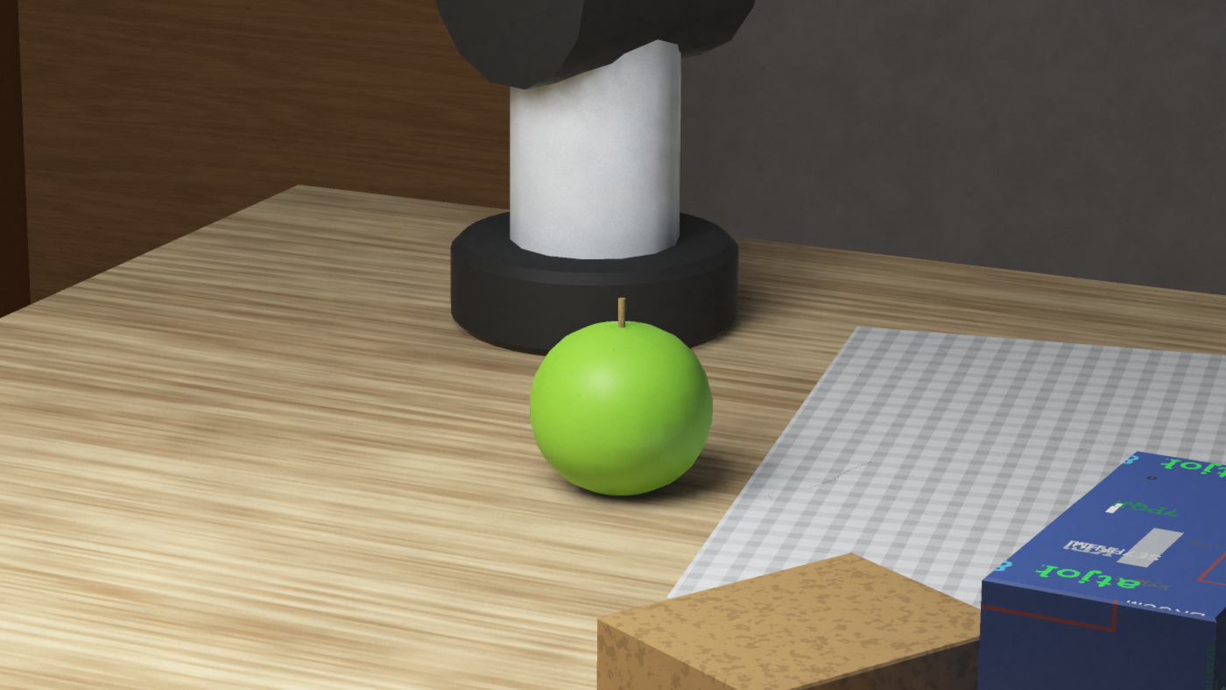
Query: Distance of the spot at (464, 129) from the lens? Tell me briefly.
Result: Somewhere near 2.42 meters.
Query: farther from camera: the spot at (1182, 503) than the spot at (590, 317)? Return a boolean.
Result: false
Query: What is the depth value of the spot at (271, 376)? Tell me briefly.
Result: Maybe 1.35 meters.
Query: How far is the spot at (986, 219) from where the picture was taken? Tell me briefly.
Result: About 3.61 meters.
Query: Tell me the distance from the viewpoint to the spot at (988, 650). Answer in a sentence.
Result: It's about 0.94 meters away.
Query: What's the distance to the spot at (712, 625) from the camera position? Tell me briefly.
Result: Close to 1.01 meters.
